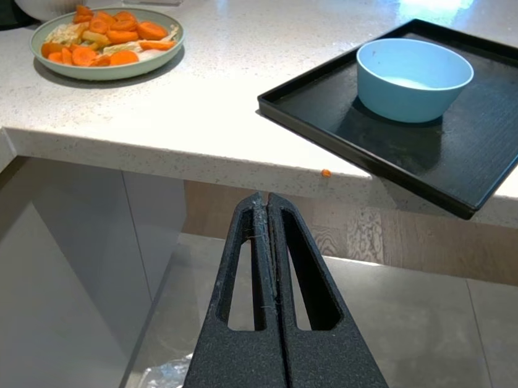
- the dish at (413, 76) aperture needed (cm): 11.3
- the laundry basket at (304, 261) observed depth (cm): no laundry basket in this image
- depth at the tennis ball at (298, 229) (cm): no tennis ball in this image
